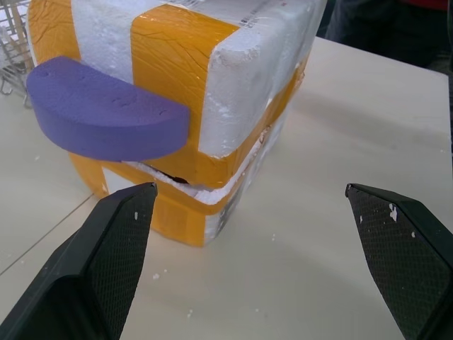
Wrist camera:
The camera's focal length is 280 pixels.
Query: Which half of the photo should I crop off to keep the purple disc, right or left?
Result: right
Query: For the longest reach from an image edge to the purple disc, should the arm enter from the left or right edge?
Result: right
